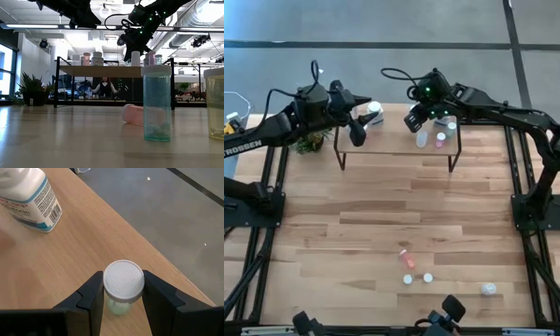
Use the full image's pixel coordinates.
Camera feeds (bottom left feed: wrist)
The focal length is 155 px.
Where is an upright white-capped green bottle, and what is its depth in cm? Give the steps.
Location: (123, 282)
Opposite edges: (104, 290), (144, 282)
Size in pixels = sqrt((144 - 104)^2 + (290 - 282)^2) = 41 px
True size: about 2.4 cm
Depth = focal length * true size / size in pixels = 155 * 2.4 / 41 = 9.1 cm
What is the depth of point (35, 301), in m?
0.151
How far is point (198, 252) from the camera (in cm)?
122.9
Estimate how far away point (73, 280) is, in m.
0.158
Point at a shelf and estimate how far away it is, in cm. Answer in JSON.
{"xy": [49, 260], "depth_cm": 16.6}
